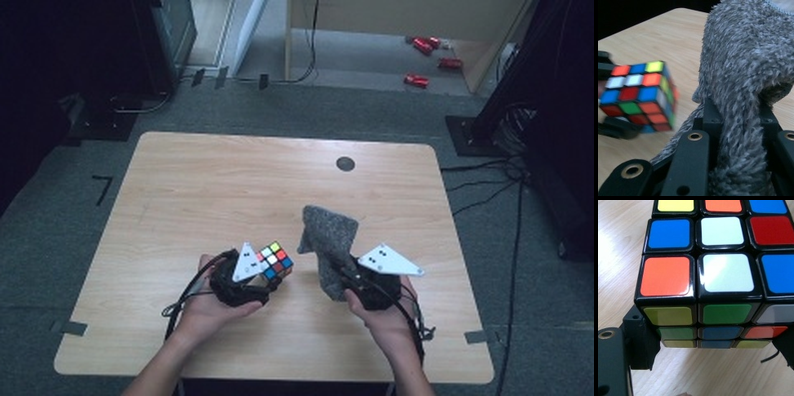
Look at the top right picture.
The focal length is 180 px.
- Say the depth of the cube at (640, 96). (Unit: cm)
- 17.4 cm
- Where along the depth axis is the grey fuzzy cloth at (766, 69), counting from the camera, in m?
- 0.071 m
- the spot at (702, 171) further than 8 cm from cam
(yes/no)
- no
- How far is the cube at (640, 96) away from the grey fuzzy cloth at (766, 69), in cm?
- 13.2 cm
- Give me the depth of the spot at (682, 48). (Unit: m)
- 0.428 m
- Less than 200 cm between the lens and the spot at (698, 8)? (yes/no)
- yes
